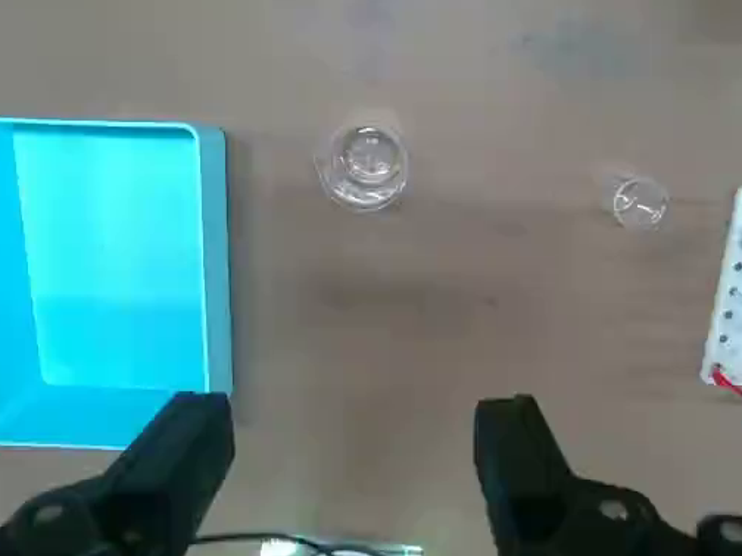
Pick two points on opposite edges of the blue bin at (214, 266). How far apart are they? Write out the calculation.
Physical size ≈ 33.8 cm
Edge pixels: (74, 121), (81, 447)
Size in the image = √((81 − 74)² + (447 − 121)²) = 326 px
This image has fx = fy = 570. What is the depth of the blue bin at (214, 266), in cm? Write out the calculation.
Depth = focal length × physical size ÷ size in the image = 570 × 33.8 ÷ 326 = 59.1 cm
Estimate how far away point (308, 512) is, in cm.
69.4
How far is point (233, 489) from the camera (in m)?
0.69
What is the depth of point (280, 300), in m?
0.63
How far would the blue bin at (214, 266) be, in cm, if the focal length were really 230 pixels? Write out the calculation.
Depth = focal length × physical size ÷ size in the image = 230 × 33.8 ÷ 326 = 23.8 cm
